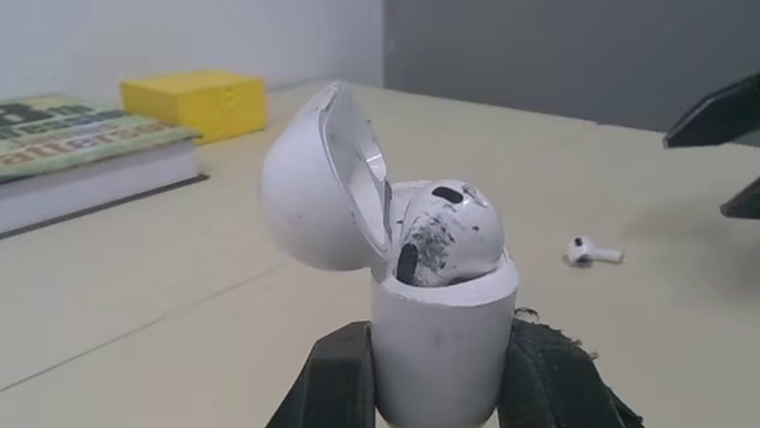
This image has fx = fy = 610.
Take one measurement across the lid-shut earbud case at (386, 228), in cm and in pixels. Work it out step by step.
True size ≈ 4.8 cm
Edge pixels: (310, 101), (494, 407)
Apparent size = sqrt((494 - 310)^2 + (407 - 101)^2) = 357 px
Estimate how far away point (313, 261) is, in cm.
7.5
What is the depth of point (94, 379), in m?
0.251
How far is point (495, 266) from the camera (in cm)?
8.0
